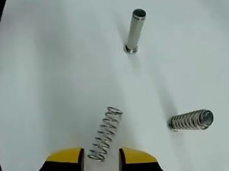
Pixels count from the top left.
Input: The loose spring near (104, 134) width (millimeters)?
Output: 17 millimetres
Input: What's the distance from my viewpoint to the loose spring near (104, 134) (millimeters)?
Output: 133 millimetres
